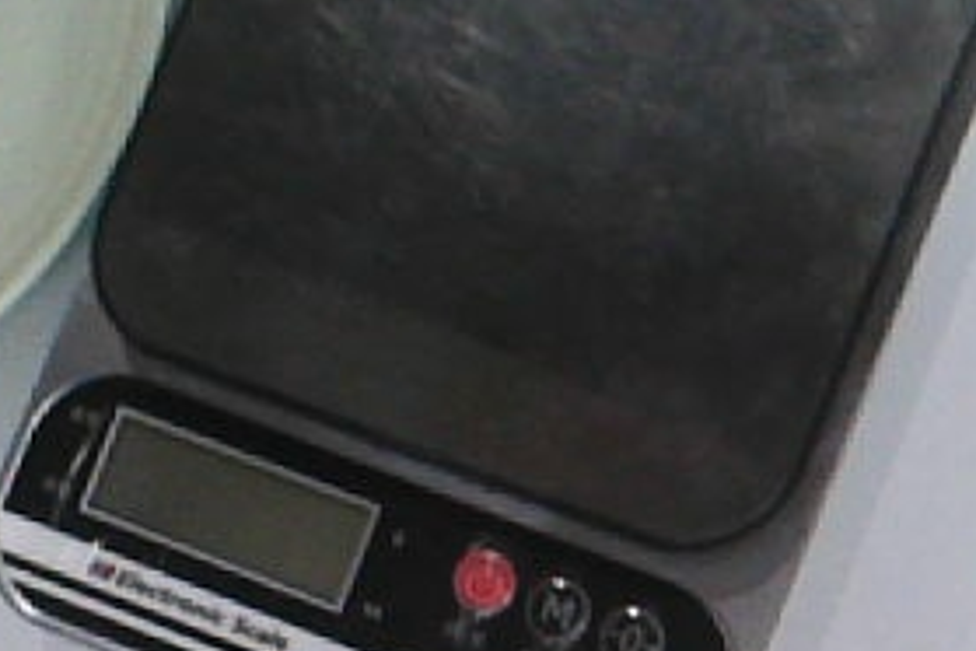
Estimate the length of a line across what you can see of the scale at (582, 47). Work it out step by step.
True size ≈ 14.0 cm
Opposite edges: (151, 84), (872, 363)
Apparent size = √((872 − 151)² + (363 − 84)²) = 773 px
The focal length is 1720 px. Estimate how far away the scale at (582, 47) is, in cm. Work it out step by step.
Distance from the camera = focal length × true size / apparent size = 1720 × 14.0 / 773 = 31.2 cm
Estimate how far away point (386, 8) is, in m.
0.312
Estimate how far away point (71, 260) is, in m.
0.353
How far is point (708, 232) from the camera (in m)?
0.302
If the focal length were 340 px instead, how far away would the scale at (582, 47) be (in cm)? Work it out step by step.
Distance from the camera = focal length × true size / apparent size = 340 × 14.0 / 773 = 6.2 cm
